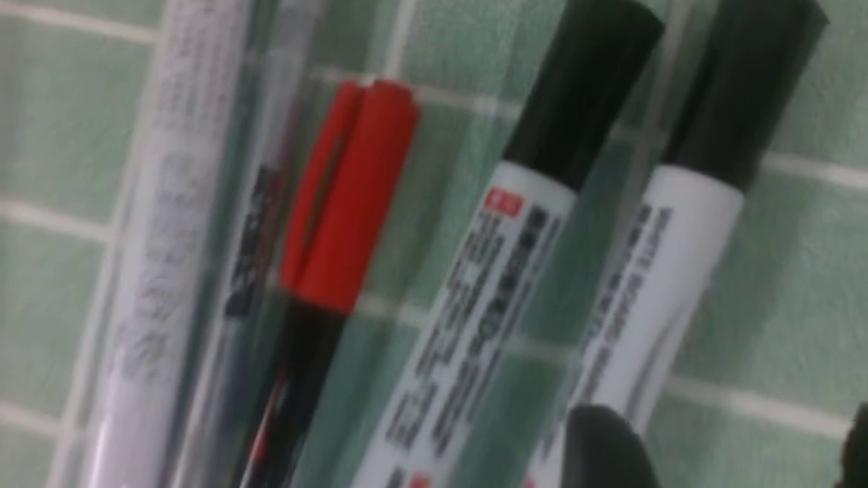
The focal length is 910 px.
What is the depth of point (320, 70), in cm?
18.3
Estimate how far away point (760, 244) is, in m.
0.161
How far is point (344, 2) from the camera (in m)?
0.182
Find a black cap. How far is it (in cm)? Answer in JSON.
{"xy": [605, 39], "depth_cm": 15.2}
